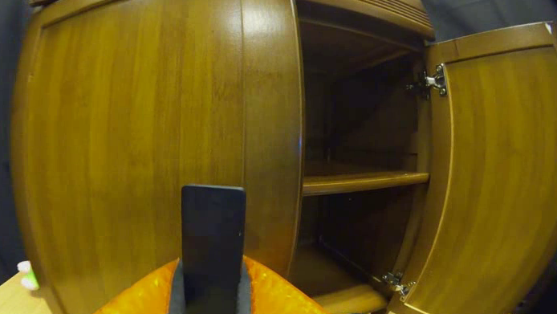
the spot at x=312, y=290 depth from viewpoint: 46.5 cm
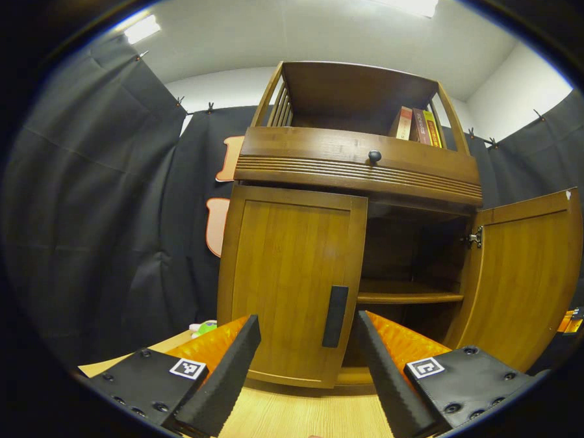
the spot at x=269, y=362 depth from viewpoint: 36.6 cm
